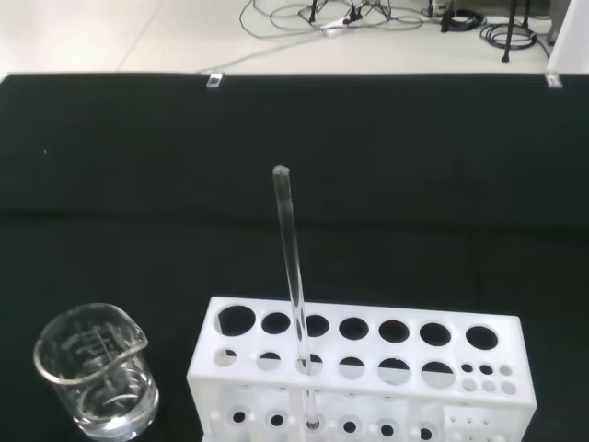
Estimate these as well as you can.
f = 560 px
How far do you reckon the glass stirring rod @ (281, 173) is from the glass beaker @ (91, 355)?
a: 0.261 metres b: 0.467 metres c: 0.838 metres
a
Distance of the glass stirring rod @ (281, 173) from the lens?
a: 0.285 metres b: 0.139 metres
a
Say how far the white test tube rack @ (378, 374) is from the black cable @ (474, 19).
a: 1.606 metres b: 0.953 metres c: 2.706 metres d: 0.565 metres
c
